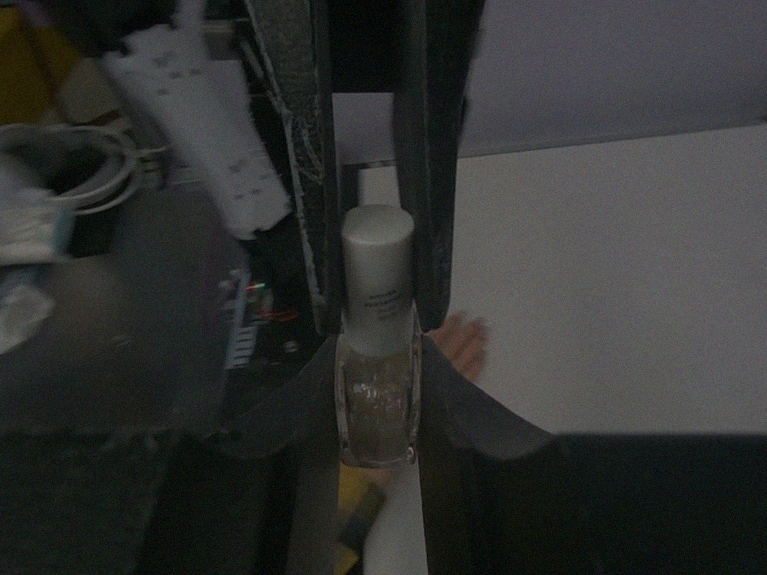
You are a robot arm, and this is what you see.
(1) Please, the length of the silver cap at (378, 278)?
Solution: A ruler laid along the silver cap at (378, 278) would read about 3.3 cm.
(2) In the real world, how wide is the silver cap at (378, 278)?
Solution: The silver cap at (378, 278) measures 1.3 cm across.
